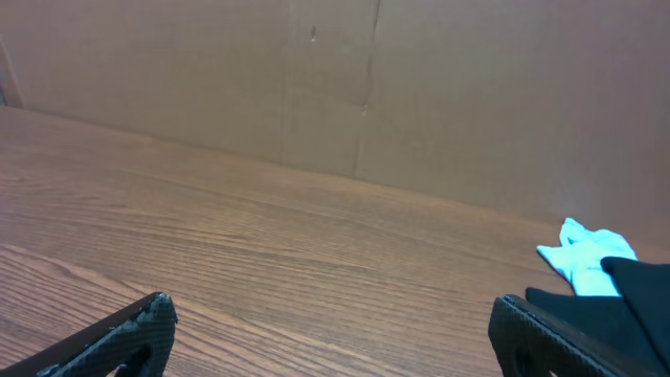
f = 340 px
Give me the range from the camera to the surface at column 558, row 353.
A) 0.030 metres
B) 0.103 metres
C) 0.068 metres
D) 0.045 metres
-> C) 0.068 metres
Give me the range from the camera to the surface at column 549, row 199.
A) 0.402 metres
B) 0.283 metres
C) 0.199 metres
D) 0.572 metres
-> D) 0.572 metres
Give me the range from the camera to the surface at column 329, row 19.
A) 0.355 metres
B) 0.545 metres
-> B) 0.545 metres
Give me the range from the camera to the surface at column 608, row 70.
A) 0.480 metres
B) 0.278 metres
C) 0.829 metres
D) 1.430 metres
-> A) 0.480 metres
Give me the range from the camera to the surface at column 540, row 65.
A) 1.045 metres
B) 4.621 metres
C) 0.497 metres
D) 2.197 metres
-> C) 0.497 metres
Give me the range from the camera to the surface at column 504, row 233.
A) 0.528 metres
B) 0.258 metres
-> A) 0.528 metres
